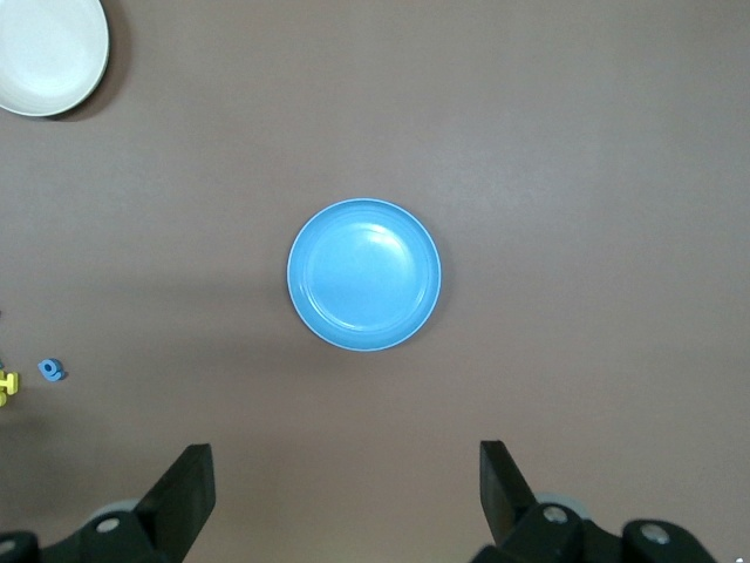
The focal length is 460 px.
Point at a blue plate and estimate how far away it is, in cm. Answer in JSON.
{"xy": [363, 269], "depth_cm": 59.8}
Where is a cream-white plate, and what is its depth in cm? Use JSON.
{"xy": [53, 40], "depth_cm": 58.3}
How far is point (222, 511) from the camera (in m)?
0.659
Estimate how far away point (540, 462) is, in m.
0.625
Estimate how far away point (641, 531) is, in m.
0.096
